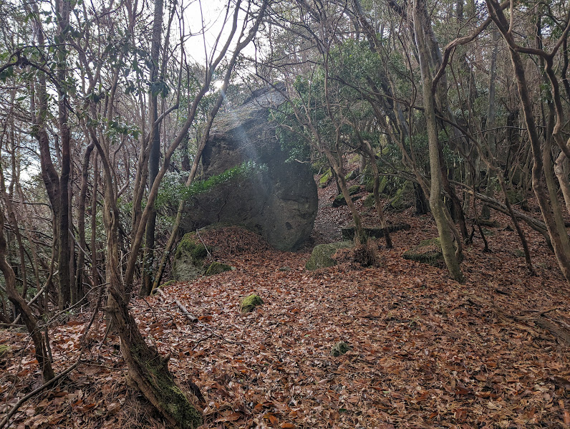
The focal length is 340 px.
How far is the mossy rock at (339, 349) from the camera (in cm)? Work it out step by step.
Opposite edges: (330, 355), (347, 343)
Physical span ≈ 32.2 cm
Apparent span = √((347 − 330)² + (355 − 343)²) = 21 px
Distance from the camera = focal length × physical span / apparent span = 340 × 32.2 / 21 = 521.3 cm
